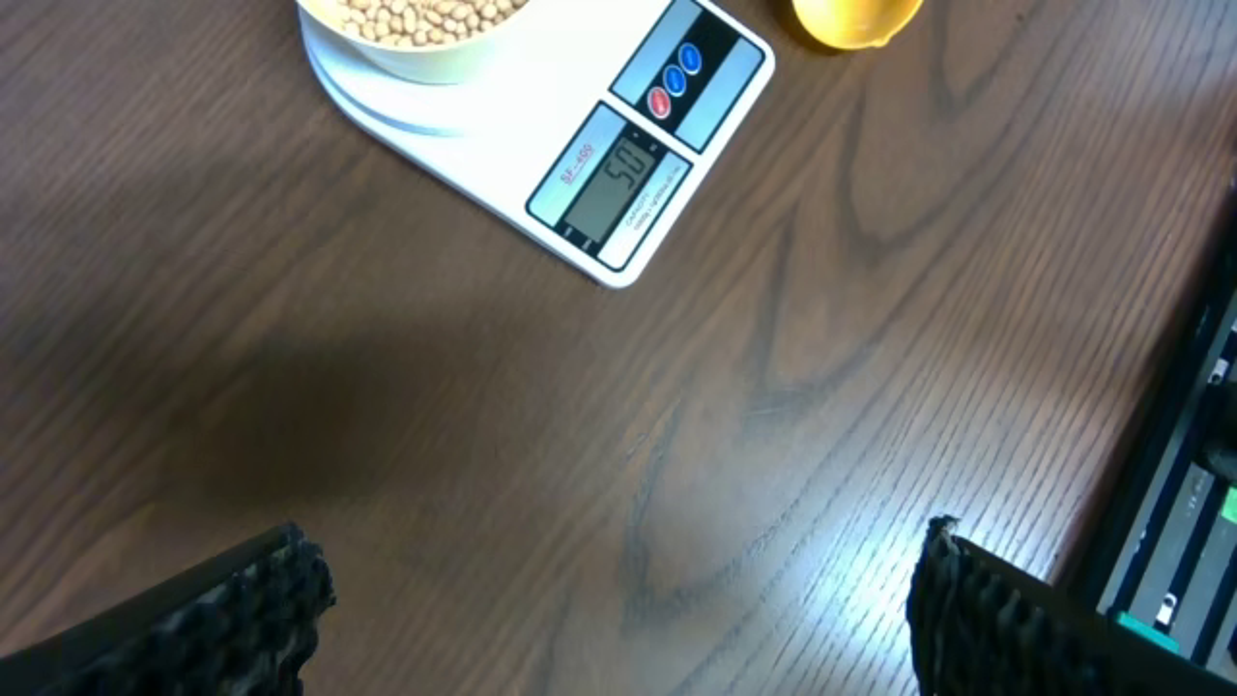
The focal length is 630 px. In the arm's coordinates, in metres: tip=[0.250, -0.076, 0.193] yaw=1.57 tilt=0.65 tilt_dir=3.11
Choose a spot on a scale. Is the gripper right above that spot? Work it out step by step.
Scale: at (576, 138)
Going straight down, the gripper lands at: (609, 505)
Error right in the image: about -0.019 m
Error up in the image: about 0.172 m
Image right, in the arm's axes = (cos(yaw), sin(yaw)) = (cos(1.57), sin(1.57)) = (0.001, 1.000)
Image up, in the arm's axes = (-sin(yaw), cos(yaw)) = (-1.000, 0.001)
Move = error right * image right + error up * image up = -0.019 * (0.001, 1.000) + 0.172 * (-1.000, 0.001) = (-0.172, -0.019) m
Goal = tip + move = (0.250, -0.076) + (-0.172, -0.019) = (0.078, -0.095) m
Length of the move = sqrt((-0.172)^2 + (-0.019)^2) = 0.173 m
Lined up (within 0.02 m)? 0.173 >= 0.02, so no
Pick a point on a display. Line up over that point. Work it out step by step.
Display: at (625, 171)
Going straight down, the gripper lands at: (609, 505)
Error right in the image: about 0.005 m
Error up in the image: about 0.158 m
Image right, in the arm's axes = (cos(yaw), sin(yaw)) = (cos(1.57), sin(1.57)) = (0.001, 1.000)
Image up, in the arm's axes = (-sin(yaw), cos(yaw)) = (-1.000, 0.001)
Move = error right * image right + error up * image up = 0.005 * (0.001, 1.000) + 0.158 * (-1.000, 0.001) = (-0.158, 0.005) m
Goal = tip + move = (0.250, -0.076) + (-0.158, 0.005) = (0.092, -0.071) m
Length of the move = sqrt((-0.158)^2 + 0.005^2) = 0.158 m
Lined up already (within 0.02 m)? 0.158 >= 0.02, so no
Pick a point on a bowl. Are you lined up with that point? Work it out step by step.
Bowl: at (435, 64)
Going straight down, the gripper lands at: (609, 505)
Error right in the image: about -0.076 m
Error up in the image: about 0.181 m
Image right, in the arm's axes = (cos(yaw), sin(yaw)) = (cos(1.57), sin(1.57)) = (0.001, 1.000)
Image up, in the arm's axes = (-sin(yaw), cos(yaw)) = (-1.000, 0.001)
Move = error right * image right + error up * image up = -0.076 * (0.001, 1.000) + 0.181 * (-1.000, 0.001) = (-0.181, -0.076) m
Goal = tip + move = (0.250, -0.076) + (-0.181, -0.076) = (0.069, -0.152) m
Length of the move = sqrt((-0.181)^2 + (-0.076)^2) = 0.196 m
Lined up (within 0.02 m)? 0.196 >= 0.02, so no
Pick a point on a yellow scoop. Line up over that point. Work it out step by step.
Yellow scoop: at (870, 29)
Going straight down, the gripper lands at: (609, 505)
Error right in the image: about 0.135 m
Error up in the image: about 0.247 m
Image right, in the arm's axes = (cos(yaw), sin(yaw)) = (cos(1.57), sin(1.57)) = (0.001, 1.000)
Image up, in the arm's axes = (-sin(yaw), cos(yaw)) = (-1.000, 0.001)
Move = error right * image right + error up * image up = 0.135 * (0.001, 1.000) + 0.247 * (-1.000, 0.001) = (-0.247, 0.135) m
Goal = tip + move = (0.250, -0.076) + (-0.247, 0.135) = (0.003, 0.059) m
Length of the move = sqrt((-0.247)^2 + 0.135^2) = 0.281 m
Lined up already (within 0.02 m)? 0.281 >= 0.02, so no
